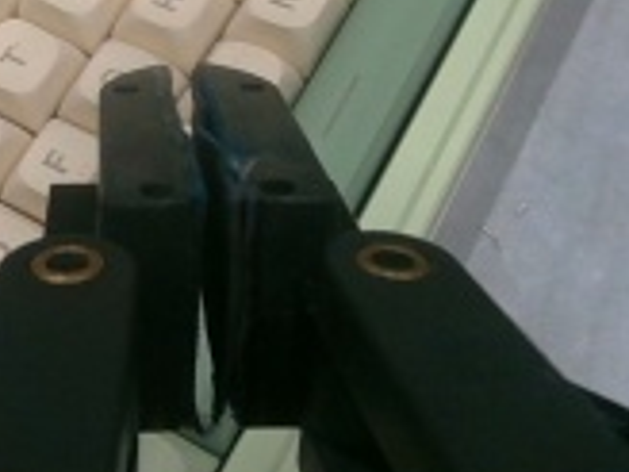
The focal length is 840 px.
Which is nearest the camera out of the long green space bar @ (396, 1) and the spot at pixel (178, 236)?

the spot at pixel (178, 236)

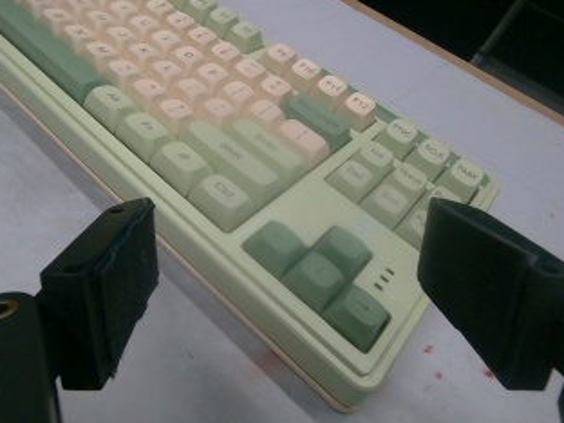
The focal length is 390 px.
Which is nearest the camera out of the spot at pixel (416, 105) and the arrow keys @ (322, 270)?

the arrow keys @ (322, 270)

